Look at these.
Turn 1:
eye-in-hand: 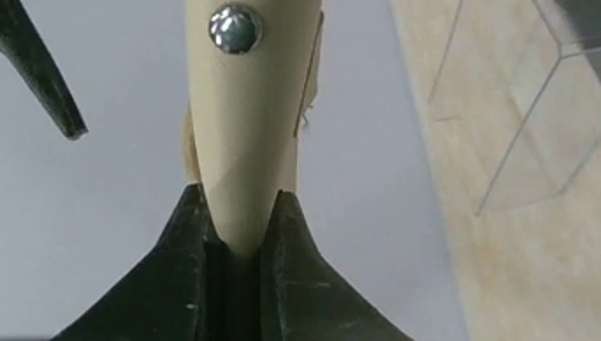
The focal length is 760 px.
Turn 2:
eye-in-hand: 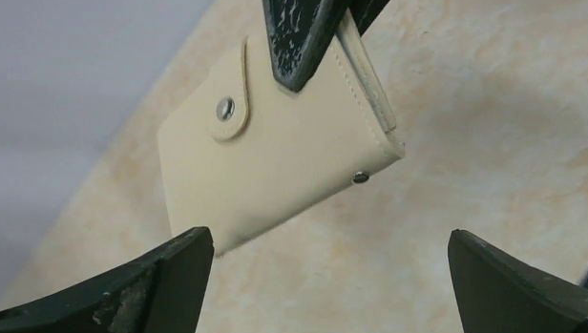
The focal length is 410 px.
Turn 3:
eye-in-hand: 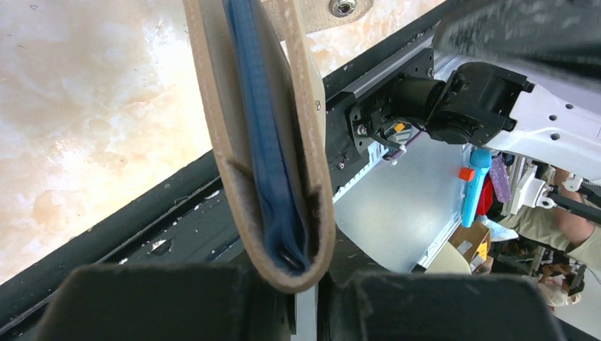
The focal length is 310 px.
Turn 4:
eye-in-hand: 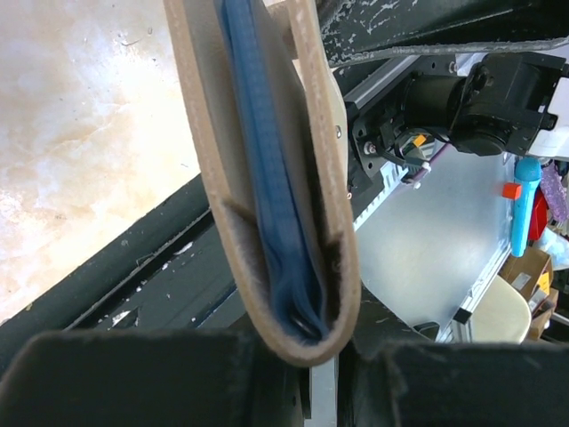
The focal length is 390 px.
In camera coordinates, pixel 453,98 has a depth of 359 millimetres.
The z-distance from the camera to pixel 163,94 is 253 millimetres.
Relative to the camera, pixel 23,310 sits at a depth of 240 millimetres.
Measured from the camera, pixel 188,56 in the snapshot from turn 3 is 234 millimetres away.
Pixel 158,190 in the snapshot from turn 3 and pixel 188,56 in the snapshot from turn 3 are 111 millimetres apart.
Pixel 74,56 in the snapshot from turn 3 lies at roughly 188 millimetres from the camera.
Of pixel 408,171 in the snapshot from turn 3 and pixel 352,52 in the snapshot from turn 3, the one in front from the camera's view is pixel 352,52 in the snapshot from turn 3.
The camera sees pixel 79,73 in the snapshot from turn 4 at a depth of 222 millimetres.
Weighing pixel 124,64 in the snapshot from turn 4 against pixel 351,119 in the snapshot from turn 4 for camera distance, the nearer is pixel 124,64 in the snapshot from turn 4.
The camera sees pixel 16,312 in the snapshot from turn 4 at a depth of 236 millimetres.
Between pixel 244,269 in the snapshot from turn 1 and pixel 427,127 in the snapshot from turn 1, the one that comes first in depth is pixel 244,269 in the snapshot from turn 1.
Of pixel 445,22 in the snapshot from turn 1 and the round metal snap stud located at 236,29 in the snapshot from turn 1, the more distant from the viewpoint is pixel 445,22 in the snapshot from turn 1.
